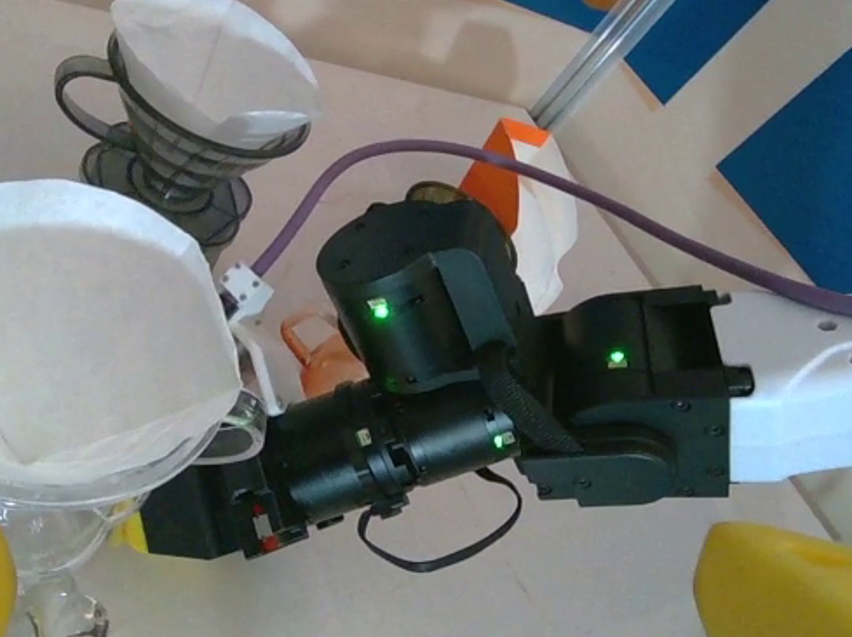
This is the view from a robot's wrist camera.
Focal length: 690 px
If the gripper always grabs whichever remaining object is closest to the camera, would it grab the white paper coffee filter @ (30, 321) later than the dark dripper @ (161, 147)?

no

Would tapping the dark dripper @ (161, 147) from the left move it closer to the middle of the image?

yes

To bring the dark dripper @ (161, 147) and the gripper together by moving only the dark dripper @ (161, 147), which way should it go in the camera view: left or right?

right

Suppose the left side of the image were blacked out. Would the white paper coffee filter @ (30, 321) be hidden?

yes

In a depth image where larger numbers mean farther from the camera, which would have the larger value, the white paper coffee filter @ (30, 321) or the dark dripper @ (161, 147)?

the dark dripper

